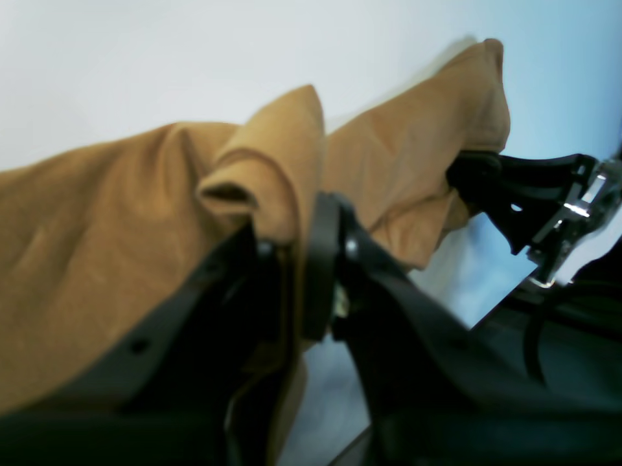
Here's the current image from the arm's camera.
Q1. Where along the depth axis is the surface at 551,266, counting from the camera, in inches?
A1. Approximately 8.9 in

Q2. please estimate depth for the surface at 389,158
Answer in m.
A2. Approximately 0.210 m

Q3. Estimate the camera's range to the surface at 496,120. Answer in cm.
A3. Approximately 26.5 cm

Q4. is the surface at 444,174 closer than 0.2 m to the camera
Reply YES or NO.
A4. NO

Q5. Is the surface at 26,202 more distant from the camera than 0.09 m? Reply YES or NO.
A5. YES

